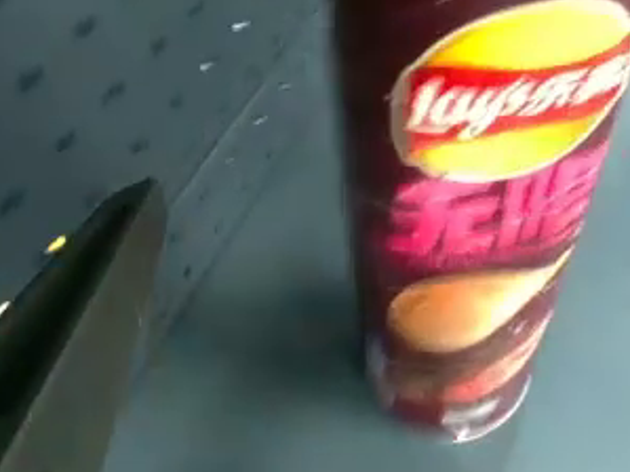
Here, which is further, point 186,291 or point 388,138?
point 186,291

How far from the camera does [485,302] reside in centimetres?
19.0

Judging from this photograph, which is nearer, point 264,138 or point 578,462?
point 578,462

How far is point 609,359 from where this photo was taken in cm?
27.3

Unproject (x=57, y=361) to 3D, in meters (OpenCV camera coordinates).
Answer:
(-0.031, 0.015, 0.087)

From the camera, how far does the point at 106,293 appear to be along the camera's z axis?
0.103 metres

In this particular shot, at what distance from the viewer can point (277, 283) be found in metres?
0.318

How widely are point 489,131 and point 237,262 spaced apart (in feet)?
0.654

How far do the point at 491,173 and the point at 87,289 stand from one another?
0.091m

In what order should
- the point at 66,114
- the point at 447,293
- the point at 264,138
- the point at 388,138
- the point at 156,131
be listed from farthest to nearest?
the point at 264,138
the point at 156,131
the point at 66,114
the point at 447,293
the point at 388,138

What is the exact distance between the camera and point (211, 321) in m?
0.308

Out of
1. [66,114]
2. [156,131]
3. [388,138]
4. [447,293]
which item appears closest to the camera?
[388,138]

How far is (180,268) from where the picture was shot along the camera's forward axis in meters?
0.303

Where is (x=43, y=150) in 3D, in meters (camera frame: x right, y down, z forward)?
(-0.081, -0.026, 0.220)

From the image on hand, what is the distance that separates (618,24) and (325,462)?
192 millimetres

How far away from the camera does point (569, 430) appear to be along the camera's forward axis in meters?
0.258

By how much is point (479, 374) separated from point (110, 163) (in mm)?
143

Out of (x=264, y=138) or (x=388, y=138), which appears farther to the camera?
(x=264, y=138)

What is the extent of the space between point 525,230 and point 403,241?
0.031 meters

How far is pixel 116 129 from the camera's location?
24.7cm

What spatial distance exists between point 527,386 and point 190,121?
0.168m

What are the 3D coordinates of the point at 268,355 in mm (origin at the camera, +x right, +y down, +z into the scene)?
(-19, 50, 296)

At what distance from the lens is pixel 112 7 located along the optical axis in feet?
0.754
